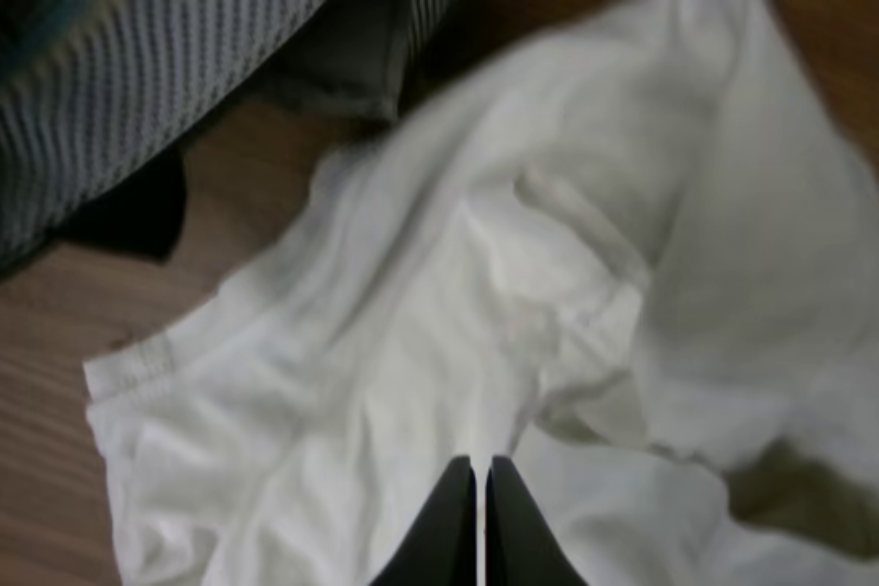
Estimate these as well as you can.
What's the vertical misalignment between the gripper heading and the white cloth at pixel (573, 285), seen in the wrist cam? Measure in mm. Answer in a sentence. -> It's 7 millimeters up.
Tool tip moves 200 millimeters along its heading. Still short of the white cloth at pixel (573, 285) afterwards? Write 1 for yes and 0 for no. -> 0
Left or right: which way must the jaws travel to line up with the white cloth at pixel (573, 285)? Tell me briefly. -> Right, no doubt.
